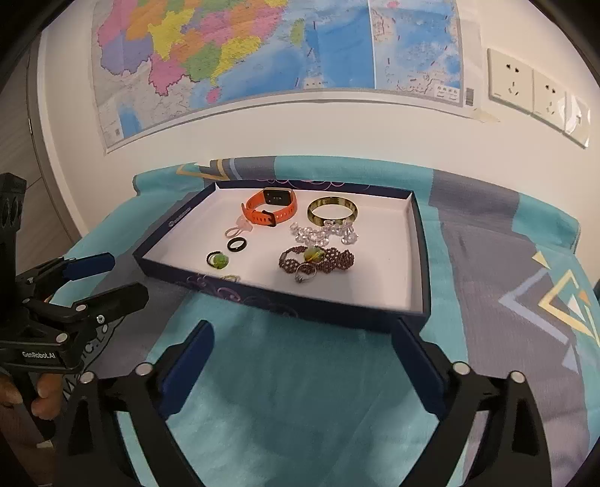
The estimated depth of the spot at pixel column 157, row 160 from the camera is 45 centimeters.
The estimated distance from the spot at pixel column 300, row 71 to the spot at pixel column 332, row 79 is 5 centimeters.
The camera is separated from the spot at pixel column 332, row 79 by 26 centimeters.
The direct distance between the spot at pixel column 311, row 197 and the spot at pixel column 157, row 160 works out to 43 centimeters.
